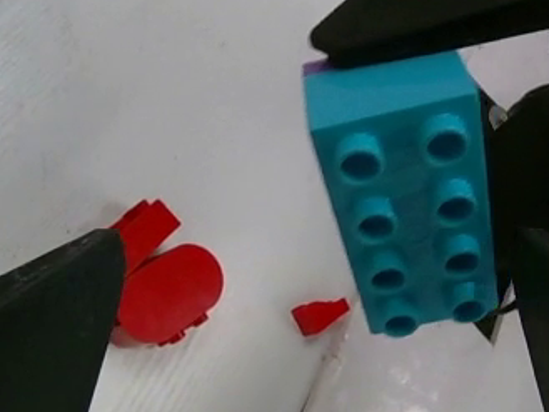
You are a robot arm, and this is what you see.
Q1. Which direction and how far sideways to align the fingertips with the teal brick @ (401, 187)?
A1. 1.8 cm right

